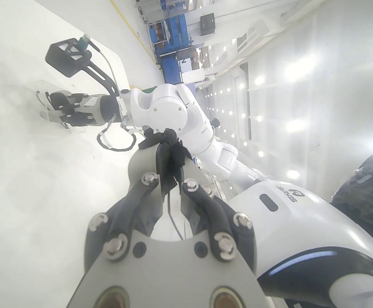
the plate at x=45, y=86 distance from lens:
11.2 in
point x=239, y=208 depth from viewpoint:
19.1 in
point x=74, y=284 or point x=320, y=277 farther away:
Point x=320, y=277
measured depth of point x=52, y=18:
12.7 in
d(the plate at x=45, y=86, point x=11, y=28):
4.1 in
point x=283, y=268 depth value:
13.9 in
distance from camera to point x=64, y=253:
10.7 in
